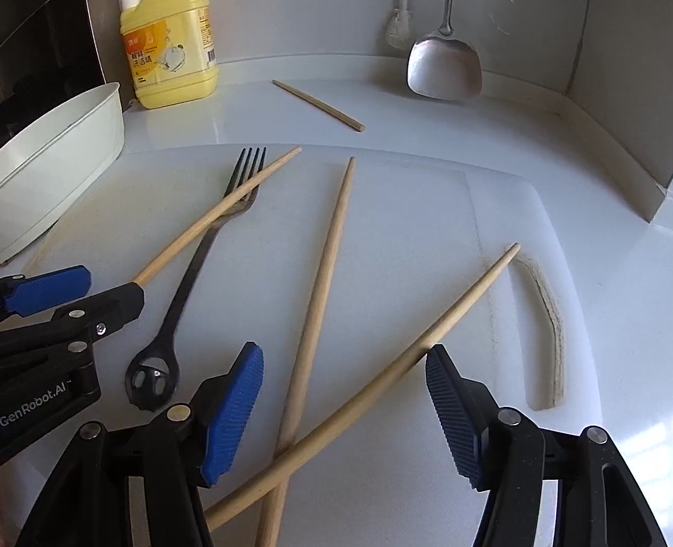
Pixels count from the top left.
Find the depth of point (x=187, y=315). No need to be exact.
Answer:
14 cm.
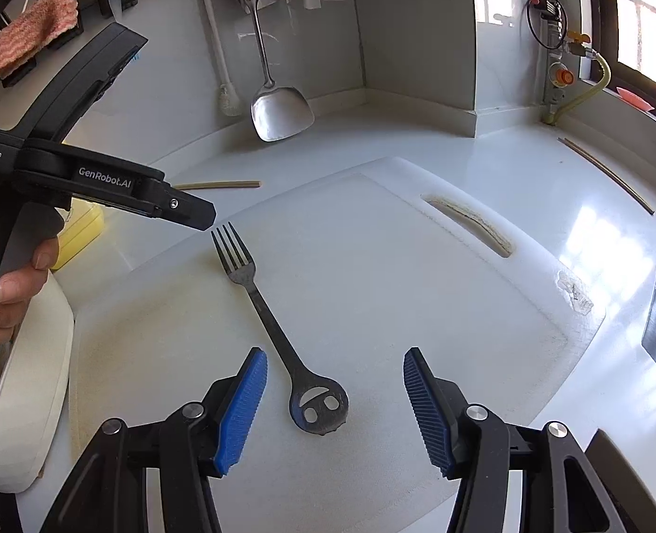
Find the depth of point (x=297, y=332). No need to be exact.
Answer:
17 cm.
